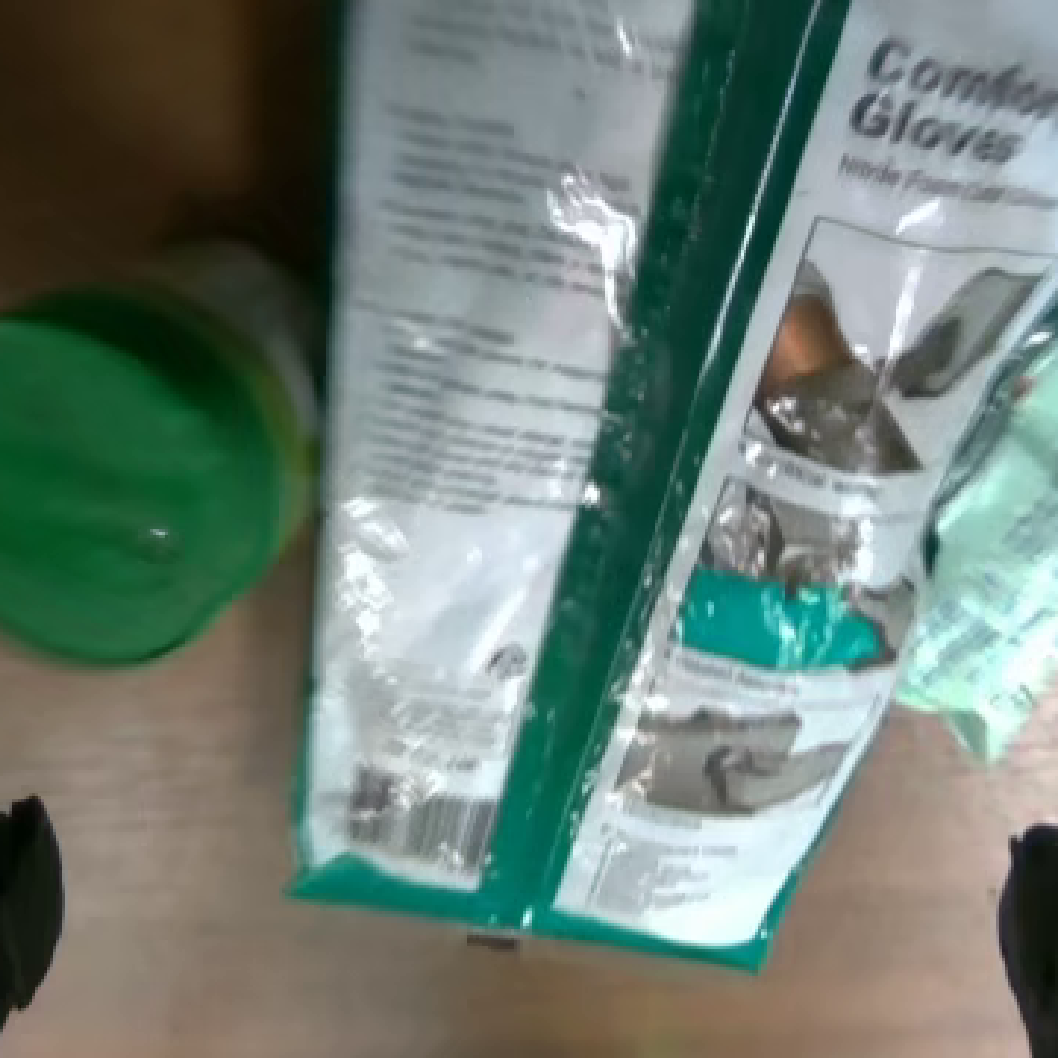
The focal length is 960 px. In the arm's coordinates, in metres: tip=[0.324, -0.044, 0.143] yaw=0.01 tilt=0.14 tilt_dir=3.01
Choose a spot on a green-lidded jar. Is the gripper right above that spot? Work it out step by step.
Green-lidded jar: pixel (107, 421)
Spot straight below the gripper: (580, 500)
Offset right in the picture ≈ -0.077 m
Offset up in the picture ≈ 0.022 m
Picture right, in the arm's axes = (cos(yaw), sin(yaw)) = (cos(0.01), sin(0.01)) = (1.000, 0.010)
Picture up, in the arm's axes = (-sin(yaw), cos(yaw)) = (-0.010, 1.000)
Move = offset right * picture right + offset up * picture up = -0.077 * (1.000, 0.010) + 0.022 * (-0.010, 1.000) = (-0.077, 0.021) m
New position = tip + move = (0.324, -0.044) + (-0.077, 0.021) = (0.247, -0.023) m
Distance to move = sqrt((-0.077)^2 + 0.021^2) = 0.080 m
Lined up (within 0.02 m)? 0.080 >= 0.02, so no
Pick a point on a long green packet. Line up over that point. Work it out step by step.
Long green packet: pixel (648, 424)
Spot straight below the gripper: (580, 500)
Offset right in the picture ≈ 0.012 m
Offset up in the picture ≈ 0.017 m
Picture right, in the arm's axes = (cos(yaw), sin(yaw)) = (cos(0.01), sin(0.01)) = (1.000, 0.010)
Picture up, in the arm's axes = (-sin(yaw), cos(yaw)) = (-0.010, 1.000)
Move = offset right * picture right + offset up * picture up = 0.012 * (1.000, 0.010) + 0.017 * (-0.010, 1.000) = (0.012, 0.017) m
New position = tip + move = (0.324, -0.044) + (0.012, 0.017) = (0.336, -0.027) m
Distance to move = sqrt(0.012^2 + 0.017^2) = 0.021 m
Lined up to begin with (within 0.02 m)? 0.021 >= 0.02, so no
